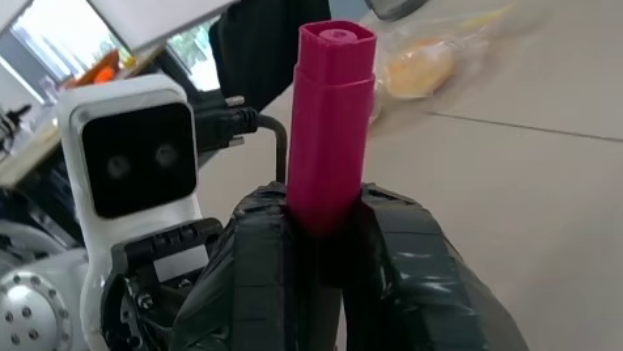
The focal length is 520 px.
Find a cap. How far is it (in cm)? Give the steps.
Pixel: (333, 126)
Endpoints: (322, 235), (339, 21)
Size in pixels = sqrt((339 - 322)^2 + (235 - 21)^2) = 215 px
Physical size ≈ 3.4 cm
Depth = focal length * physical size / size in pixels = 520 * 3.4 / 215 = 8.2 cm
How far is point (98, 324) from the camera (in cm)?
21.4
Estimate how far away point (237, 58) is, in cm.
101.8
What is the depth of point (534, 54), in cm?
41.8
